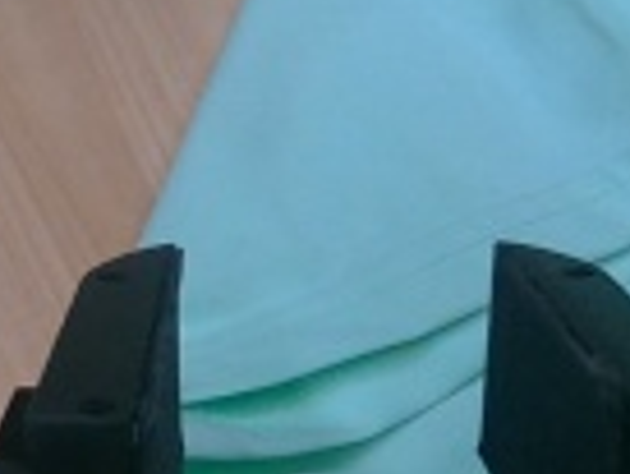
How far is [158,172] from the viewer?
19.3cm

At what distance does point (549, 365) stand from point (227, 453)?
3.44 inches

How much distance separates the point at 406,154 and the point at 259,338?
4.8 cm

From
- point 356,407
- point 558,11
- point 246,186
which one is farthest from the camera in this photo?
point 558,11

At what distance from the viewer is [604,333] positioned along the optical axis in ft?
0.280

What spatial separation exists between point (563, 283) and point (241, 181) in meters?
0.105

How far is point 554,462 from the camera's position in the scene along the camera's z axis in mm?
87

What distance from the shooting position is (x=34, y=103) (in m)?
0.201

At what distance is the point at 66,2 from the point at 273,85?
5.1cm

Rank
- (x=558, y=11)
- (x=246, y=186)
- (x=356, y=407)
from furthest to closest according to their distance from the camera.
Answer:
(x=558, y=11) → (x=246, y=186) → (x=356, y=407)

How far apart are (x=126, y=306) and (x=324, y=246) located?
96mm

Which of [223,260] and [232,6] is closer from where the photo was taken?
[223,260]

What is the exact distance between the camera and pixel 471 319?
178 mm

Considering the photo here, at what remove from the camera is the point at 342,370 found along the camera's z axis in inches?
6.79

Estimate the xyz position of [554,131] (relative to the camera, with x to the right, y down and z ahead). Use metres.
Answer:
(0.046, -0.020, 0.198)

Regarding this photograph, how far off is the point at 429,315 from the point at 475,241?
18 millimetres

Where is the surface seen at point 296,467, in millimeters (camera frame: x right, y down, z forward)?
(-3, 38, 164)

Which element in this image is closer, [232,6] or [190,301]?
[190,301]

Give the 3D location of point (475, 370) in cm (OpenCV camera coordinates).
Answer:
(2.7, 2.3, 17.3)

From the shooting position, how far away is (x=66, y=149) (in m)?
0.195

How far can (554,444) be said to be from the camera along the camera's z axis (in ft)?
0.287

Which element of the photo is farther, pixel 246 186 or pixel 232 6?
pixel 232 6

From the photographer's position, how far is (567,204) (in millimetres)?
189
